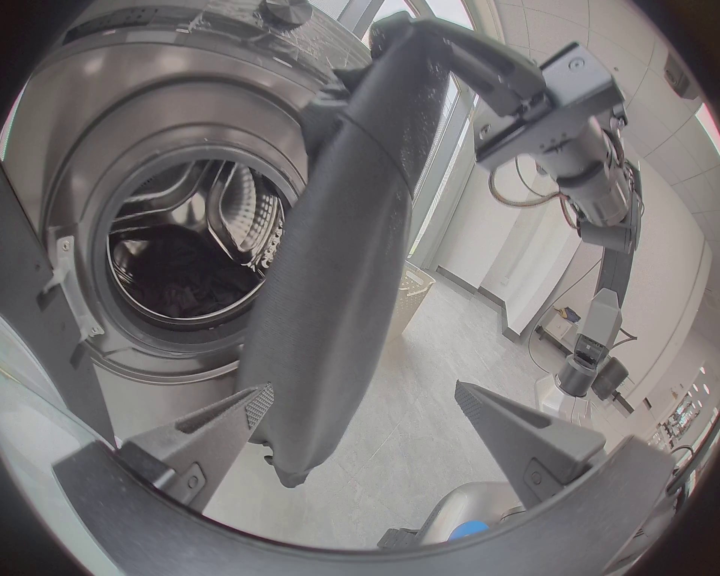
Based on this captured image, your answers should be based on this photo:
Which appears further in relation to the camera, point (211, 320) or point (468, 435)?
point (468, 435)

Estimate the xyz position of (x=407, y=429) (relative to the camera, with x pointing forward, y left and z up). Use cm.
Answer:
(57.9, -16.9, -49.7)

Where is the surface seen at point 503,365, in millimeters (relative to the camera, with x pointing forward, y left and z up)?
(1093, -989, -533)

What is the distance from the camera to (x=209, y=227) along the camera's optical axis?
1.343 feet

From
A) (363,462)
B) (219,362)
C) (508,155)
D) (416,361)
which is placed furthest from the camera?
(416,361)

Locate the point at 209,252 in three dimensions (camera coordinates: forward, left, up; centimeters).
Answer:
(44.0, 40.4, 9.6)

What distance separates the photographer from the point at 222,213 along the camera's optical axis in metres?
0.42

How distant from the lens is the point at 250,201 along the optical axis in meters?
0.49

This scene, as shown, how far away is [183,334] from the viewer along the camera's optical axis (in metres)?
0.26

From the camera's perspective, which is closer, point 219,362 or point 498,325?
point 219,362

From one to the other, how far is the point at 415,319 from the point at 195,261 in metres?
1.18

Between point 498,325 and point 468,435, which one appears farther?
point 498,325

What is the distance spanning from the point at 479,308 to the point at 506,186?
137.5 centimetres

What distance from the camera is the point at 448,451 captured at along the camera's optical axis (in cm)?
52.7

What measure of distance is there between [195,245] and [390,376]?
0.82 meters

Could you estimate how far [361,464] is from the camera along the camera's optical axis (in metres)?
0.44

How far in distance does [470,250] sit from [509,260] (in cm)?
55.5

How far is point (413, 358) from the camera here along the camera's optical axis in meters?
0.91

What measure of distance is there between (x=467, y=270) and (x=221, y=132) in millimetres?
2454

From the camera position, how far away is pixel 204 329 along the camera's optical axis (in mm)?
302

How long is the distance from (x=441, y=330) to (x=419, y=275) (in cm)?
49.5

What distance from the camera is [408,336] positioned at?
1.05m

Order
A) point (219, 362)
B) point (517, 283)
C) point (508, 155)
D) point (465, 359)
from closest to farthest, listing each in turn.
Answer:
point (508, 155), point (219, 362), point (465, 359), point (517, 283)
